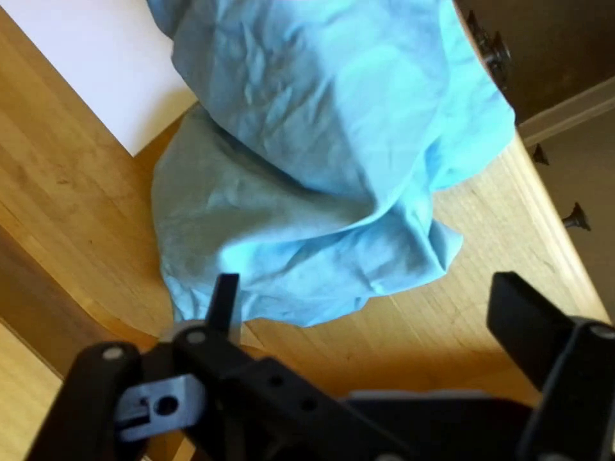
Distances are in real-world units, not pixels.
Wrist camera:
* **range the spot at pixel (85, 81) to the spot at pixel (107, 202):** 12.2 centimeters
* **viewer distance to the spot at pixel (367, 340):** 44.5 centimeters
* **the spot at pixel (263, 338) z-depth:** 47.8 centimeters
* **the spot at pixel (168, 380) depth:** 10.9 centimeters
